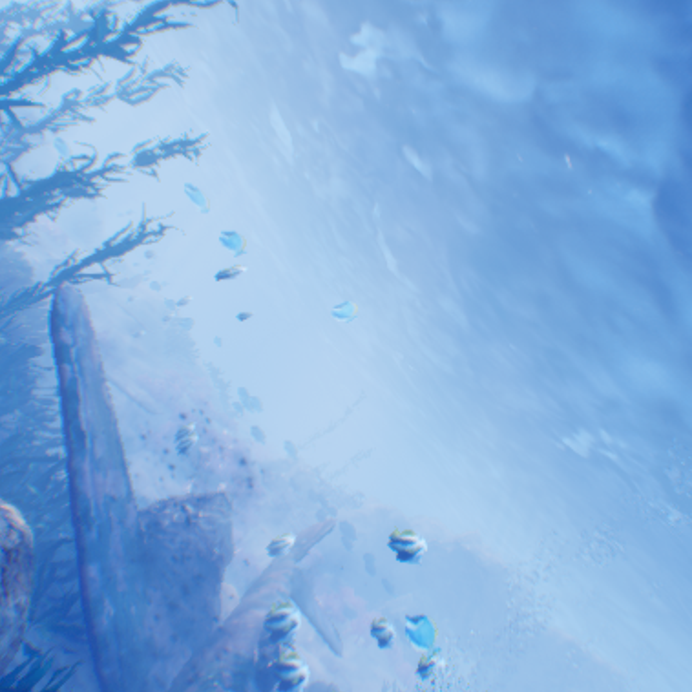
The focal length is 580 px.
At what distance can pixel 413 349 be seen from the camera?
1380 inches

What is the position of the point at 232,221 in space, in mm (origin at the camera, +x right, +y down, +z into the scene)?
(-12265, -14125, 67724)

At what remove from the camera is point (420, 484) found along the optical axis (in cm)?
6672

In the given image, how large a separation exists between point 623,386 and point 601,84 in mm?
9521

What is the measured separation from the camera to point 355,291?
3874 cm

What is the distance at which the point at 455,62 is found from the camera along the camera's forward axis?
14738 millimetres

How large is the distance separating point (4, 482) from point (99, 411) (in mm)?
1537

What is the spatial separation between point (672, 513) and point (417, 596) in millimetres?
13326

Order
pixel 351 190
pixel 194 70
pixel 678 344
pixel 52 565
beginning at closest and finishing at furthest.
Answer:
pixel 52 565
pixel 678 344
pixel 351 190
pixel 194 70

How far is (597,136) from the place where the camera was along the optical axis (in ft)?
38.9

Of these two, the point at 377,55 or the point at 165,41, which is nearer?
the point at 377,55

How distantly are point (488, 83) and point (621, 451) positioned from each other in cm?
1333

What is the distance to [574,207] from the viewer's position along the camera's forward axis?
1398 centimetres

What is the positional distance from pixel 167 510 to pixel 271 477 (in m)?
17.1

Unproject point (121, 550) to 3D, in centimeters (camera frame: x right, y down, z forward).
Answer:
(-323, 300, 942)

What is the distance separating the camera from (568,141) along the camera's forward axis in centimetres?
1275

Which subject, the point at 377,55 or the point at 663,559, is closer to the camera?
the point at 377,55

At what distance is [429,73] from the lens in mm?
16062

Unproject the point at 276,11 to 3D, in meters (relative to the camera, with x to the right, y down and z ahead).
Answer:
(-2.58, -13.01, 22.71)

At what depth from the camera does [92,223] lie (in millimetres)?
34715

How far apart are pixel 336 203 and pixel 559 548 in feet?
77.9

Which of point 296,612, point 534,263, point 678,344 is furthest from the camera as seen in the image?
point 534,263

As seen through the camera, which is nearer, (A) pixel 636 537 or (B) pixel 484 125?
(B) pixel 484 125
